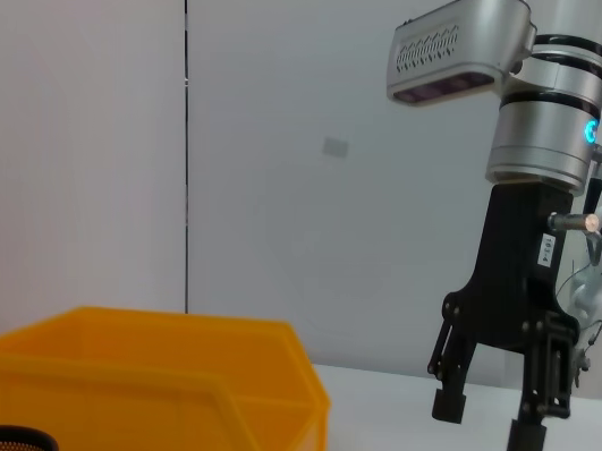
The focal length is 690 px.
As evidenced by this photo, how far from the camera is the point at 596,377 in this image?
2.29 meters

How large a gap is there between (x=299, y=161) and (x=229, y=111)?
111 millimetres

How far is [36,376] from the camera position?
440mm

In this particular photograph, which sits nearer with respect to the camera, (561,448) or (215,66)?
(561,448)

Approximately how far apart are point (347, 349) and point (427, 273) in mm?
138

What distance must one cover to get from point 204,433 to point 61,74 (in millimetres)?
401

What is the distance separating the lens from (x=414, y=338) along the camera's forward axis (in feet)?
2.67

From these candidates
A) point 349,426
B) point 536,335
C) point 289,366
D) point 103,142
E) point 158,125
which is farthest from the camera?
point 158,125

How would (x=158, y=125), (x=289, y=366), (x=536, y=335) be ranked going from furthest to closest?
(x=158, y=125), (x=289, y=366), (x=536, y=335)

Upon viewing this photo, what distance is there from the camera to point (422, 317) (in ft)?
2.66

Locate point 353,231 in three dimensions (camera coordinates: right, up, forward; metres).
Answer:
(0.063, -0.008, 0.829)

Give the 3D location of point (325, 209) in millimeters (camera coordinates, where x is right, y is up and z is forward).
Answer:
(30, 20, 838)

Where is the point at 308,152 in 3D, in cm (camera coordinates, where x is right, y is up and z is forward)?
(1.0, 8.9, 83.8)

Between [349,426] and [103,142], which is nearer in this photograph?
[349,426]

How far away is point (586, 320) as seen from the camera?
1.78 metres

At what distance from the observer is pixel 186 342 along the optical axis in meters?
0.55

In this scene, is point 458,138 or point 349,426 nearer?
point 349,426

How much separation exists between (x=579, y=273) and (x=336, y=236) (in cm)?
121.9

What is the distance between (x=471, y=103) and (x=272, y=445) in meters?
0.45

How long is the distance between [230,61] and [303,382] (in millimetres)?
472

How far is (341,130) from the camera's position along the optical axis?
823 mm

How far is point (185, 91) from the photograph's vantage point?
877 millimetres

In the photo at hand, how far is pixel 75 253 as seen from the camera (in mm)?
686
